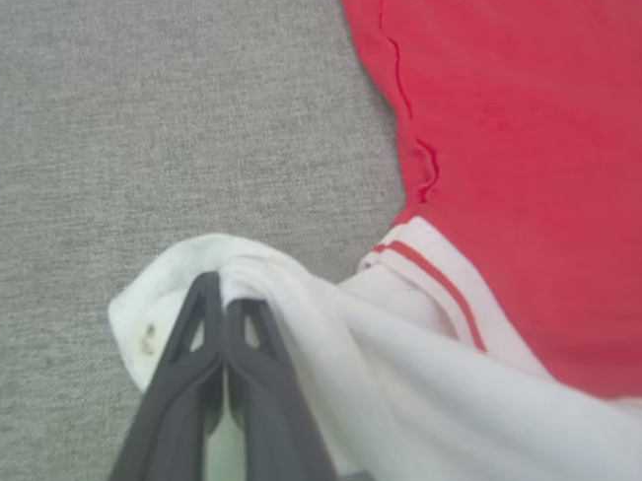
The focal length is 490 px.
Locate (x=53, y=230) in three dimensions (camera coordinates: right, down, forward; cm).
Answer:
(-8.0, -0.3, 13.4)

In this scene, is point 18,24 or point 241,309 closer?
point 241,309

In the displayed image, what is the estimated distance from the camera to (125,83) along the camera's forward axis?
0.164 m

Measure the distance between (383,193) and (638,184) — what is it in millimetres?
79

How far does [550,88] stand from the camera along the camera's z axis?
17.7 cm

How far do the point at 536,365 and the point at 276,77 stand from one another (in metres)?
0.121

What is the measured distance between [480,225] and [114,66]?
136 millimetres

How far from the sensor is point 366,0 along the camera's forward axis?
0.194 m

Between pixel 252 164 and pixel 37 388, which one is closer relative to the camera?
pixel 37 388

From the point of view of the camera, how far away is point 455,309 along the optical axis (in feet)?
0.420

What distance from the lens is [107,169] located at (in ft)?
0.478

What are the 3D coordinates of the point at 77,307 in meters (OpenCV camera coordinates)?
(-0.067, 0.019, 0.125)

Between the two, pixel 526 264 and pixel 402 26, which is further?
pixel 402 26

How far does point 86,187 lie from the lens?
0.465 ft

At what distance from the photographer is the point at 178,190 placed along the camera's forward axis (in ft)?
0.472

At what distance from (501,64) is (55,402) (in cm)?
18.0

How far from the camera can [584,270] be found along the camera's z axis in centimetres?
14.3
